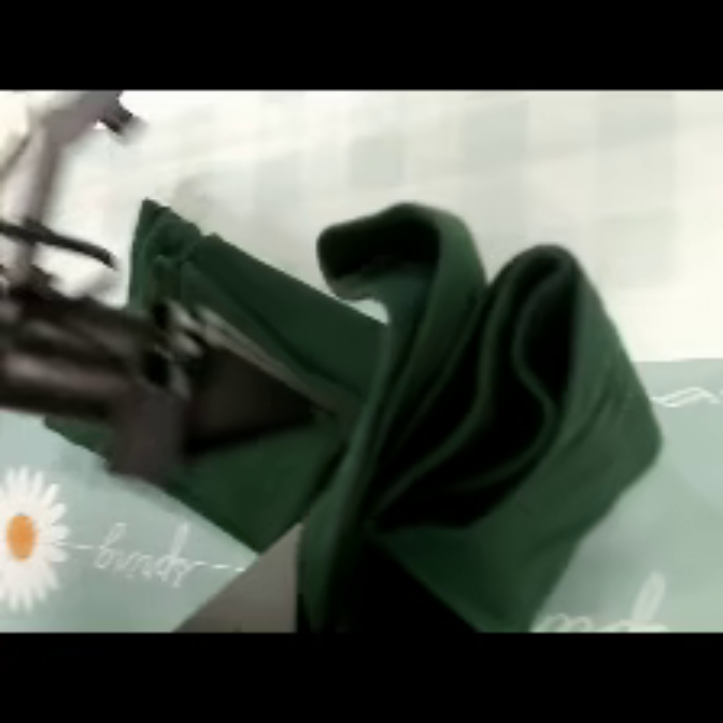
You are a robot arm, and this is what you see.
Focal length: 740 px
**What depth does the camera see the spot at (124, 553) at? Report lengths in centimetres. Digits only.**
56.7

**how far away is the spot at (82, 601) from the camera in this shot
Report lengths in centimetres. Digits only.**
58.6

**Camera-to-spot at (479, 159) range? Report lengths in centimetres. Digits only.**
44.7

